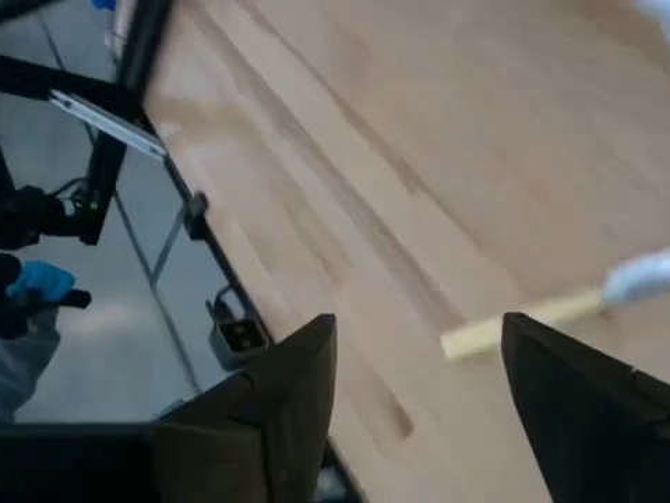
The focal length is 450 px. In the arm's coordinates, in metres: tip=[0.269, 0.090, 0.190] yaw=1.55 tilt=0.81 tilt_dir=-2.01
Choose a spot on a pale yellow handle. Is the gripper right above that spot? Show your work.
Pale yellow handle: pixel (473, 340)
Going straight down, the gripper lands at: (631, 275)
Offset right in the image ≈ -0.088 m
Offset up in the image ≈ -0.047 m
Image right, in the arm's axes = (cos(yaw), sin(yaw)) = (cos(1.55), sin(1.55)) = (0.021, 1.000)
Image up, in the arm's axes = (-sin(yaw), cos(yaw)) = (-1.000, 0.021)
Move = offset right × image right + offset up × image up = -0.088 × (0.021, 1.000) + (-0.047) × (-1.000, 0.021) = (0.045, -0.089) m
New position = tip + move = (0.269, 0.090) + (0.045, -0.089) = (0.314, 0.001) m
Length of the move = √(0.045² + (-0.089)²) = 0.100 m
Lined up (within 0.02 m)? 0.100 ≥ 0.02, so no
